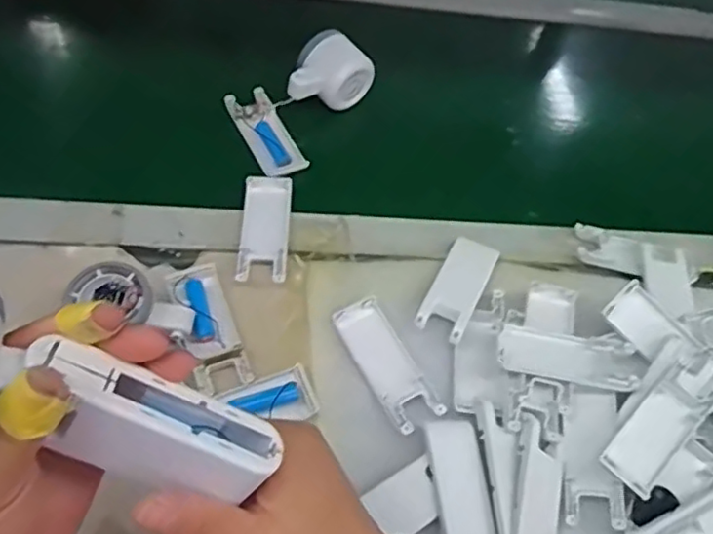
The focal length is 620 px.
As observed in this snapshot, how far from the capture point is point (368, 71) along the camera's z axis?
59.3cm

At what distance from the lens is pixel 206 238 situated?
51.7 centimetres

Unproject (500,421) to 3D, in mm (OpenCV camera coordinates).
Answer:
(104, 111, 448)

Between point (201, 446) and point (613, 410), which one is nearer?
point (201, 446)

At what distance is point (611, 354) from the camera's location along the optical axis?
0.471 m

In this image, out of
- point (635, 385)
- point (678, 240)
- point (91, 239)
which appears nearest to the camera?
point (635, 385)

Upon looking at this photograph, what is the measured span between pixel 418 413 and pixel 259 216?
20.9 cm

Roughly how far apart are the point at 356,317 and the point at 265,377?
0.276ft

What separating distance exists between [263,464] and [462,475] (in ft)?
0.715

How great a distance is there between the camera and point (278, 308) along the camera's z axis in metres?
0.491

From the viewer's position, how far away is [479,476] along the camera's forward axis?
43.0cm

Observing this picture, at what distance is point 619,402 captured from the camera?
0.468 m

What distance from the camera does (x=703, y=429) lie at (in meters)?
0.473

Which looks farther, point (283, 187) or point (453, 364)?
point (283, 187)

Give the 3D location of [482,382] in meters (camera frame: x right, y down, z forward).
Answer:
(0.096, 0.088, 0.474)

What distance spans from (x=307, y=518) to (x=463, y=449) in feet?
0.652

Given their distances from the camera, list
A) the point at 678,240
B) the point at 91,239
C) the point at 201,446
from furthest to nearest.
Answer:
1. the point at 678,240
2. the point at 91,239
3. the point at 201,446

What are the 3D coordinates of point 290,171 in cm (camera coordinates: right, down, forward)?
(-6.0, -8.6, 56.1)

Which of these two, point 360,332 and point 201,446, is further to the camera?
point 360,332

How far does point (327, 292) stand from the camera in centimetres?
50.0

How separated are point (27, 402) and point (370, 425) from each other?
27.7 cm

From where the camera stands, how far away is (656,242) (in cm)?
55.5

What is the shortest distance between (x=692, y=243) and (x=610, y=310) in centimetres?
14.5
